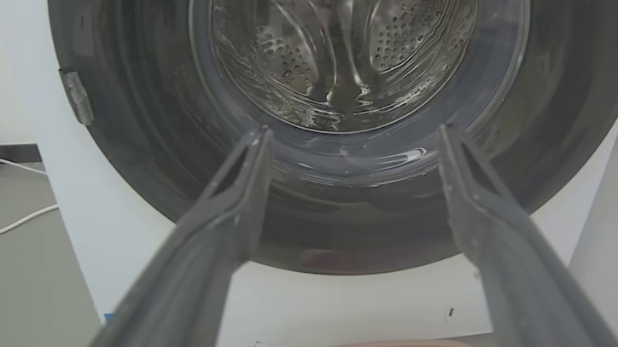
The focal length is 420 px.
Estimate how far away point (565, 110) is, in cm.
39.8
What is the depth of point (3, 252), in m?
0.773
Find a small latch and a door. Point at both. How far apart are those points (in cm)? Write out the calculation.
Small latch: at (78, 96), depth ≈ 33.8 cm
Door: at (572, 31), depth ≈ 36.7 cm
Offset across the image ≈ 42.1 cm
Depth offset = 36.7 - 33.8 = 2.9 cm
Straight-line distance = √(offset across the image² + depth offset²) = √(42.1² + 2.9²) = 42.2 cm
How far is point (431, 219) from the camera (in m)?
0.436
